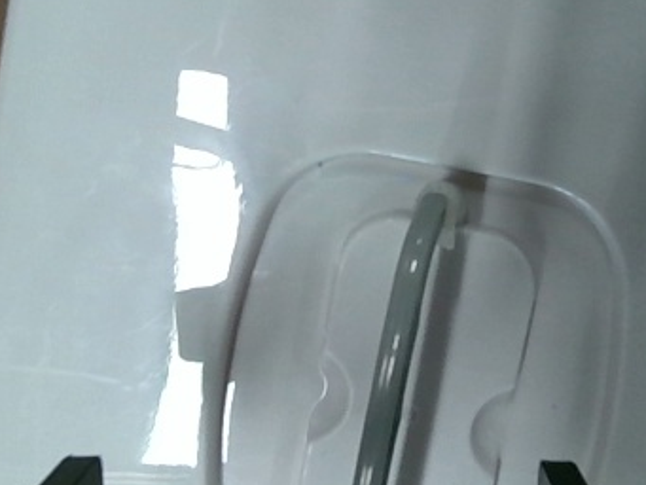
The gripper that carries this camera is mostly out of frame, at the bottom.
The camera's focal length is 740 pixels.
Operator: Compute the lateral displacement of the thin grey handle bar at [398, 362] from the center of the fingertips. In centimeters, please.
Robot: right: 1.8
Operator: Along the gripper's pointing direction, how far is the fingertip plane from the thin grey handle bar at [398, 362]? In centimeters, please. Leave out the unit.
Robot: 3.4
